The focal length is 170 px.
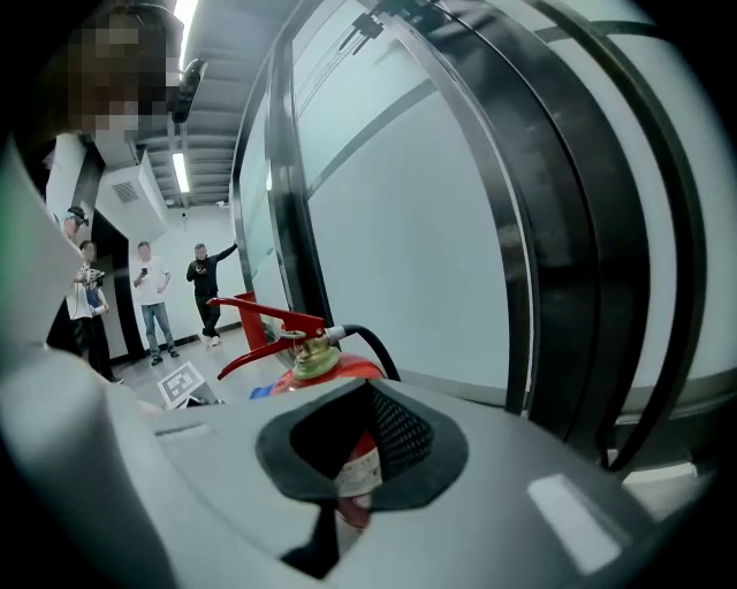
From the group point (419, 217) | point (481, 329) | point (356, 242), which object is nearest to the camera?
point (481, 329)

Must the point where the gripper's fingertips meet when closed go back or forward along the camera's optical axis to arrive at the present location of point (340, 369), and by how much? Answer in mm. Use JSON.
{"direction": "forward", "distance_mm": 50}

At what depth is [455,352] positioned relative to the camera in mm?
328

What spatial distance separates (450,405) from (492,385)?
0.319 metres

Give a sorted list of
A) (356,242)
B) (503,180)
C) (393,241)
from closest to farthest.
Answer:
(503,180) → (393,241) → (356,242)

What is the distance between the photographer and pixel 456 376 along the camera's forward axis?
1.103 feet

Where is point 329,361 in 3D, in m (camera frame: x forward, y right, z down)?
(0.151, -0.038, 0.063)

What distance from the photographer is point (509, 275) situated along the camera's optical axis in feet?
0.527

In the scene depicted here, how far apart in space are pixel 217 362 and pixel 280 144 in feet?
6.372

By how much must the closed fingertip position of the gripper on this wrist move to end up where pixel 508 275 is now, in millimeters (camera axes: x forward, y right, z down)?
(55, 156, -72)

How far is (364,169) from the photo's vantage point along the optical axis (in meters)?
0.381

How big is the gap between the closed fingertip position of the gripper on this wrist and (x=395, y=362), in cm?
39.0

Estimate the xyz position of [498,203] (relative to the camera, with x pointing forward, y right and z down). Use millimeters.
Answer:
(151, 136, -97)

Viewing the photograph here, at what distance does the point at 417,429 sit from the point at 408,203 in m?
0.362

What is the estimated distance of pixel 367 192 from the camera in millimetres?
392

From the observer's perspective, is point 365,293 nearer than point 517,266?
No

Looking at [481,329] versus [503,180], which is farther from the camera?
[481,329]

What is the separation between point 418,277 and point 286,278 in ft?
1.797

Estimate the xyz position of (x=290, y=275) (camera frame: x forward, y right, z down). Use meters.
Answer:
(0.677, -0.332, -0.071)

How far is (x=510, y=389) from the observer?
6.95 inches

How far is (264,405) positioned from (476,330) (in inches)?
13.00

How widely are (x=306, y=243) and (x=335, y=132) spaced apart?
15.79 inches

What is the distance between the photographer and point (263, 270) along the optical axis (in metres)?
1.464

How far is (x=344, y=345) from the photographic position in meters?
0.634

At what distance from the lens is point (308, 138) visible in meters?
0.529

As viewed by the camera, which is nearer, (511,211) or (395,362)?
(511,211)

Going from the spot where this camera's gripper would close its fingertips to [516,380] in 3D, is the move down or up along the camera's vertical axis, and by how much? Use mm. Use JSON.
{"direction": "down", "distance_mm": 59}
